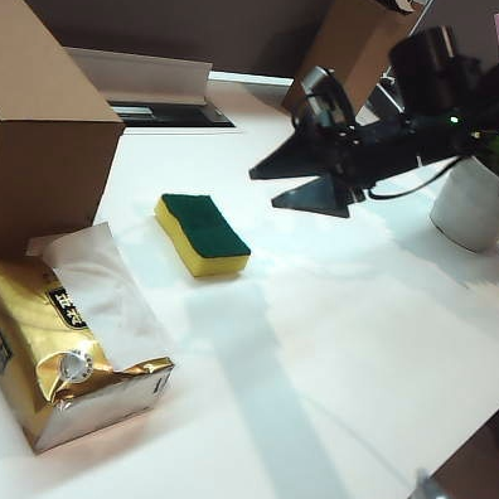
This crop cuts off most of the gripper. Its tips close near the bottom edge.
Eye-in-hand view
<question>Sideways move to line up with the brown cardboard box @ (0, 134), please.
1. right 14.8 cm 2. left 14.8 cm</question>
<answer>2. left 14.8 cm</answer>
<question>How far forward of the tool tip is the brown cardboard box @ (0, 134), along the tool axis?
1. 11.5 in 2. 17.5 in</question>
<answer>1. 11.5 in</answer>
